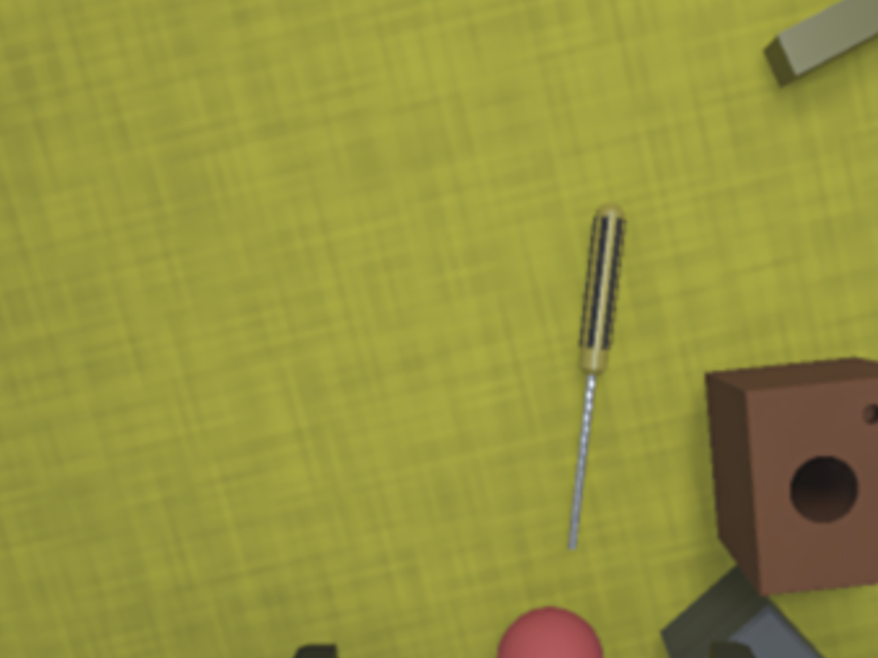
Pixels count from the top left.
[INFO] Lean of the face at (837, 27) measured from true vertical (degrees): 90
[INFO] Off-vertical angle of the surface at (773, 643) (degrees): 90
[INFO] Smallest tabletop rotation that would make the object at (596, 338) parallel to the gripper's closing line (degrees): 84
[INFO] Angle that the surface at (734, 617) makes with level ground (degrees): 89
